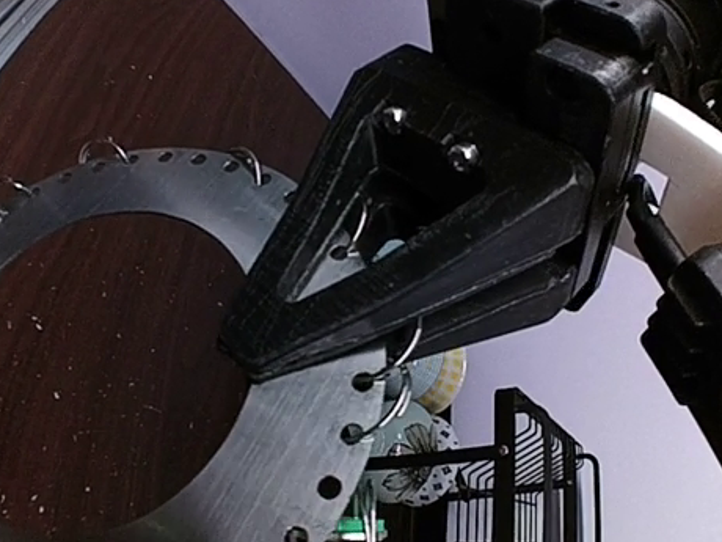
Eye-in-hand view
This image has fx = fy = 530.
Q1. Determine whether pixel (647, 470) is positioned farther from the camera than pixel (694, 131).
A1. yep

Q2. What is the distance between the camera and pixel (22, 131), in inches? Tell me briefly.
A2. Approximately 13.6 inches.

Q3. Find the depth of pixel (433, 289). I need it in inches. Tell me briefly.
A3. About 4.0 inches.

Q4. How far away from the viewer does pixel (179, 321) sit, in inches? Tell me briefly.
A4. Estimated at 17.7 inches.

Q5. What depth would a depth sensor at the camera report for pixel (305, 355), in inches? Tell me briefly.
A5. Maybe 4.0 inches.

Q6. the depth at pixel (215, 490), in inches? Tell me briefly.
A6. Roughly 3.6 inches from the viewpoint.

